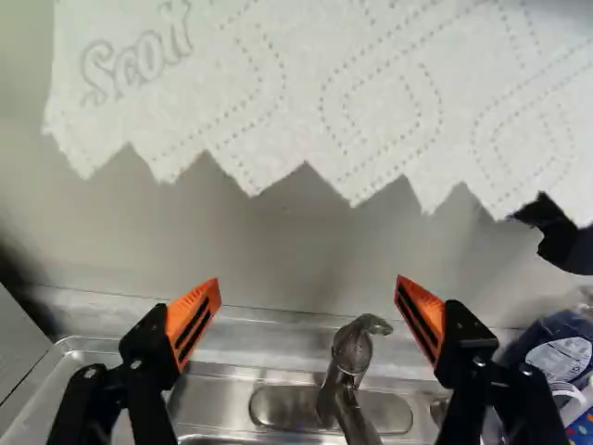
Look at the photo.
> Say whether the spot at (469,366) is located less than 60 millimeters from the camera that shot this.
no
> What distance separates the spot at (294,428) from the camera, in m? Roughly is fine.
roughly 0.33 meters
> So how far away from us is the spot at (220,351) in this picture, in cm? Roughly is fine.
roughly 41 centimeters
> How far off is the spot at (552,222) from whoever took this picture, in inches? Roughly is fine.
roughly 8 inches
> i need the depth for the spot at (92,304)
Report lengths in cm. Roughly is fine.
roughly 37 centimeters
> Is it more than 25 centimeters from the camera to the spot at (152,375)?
no
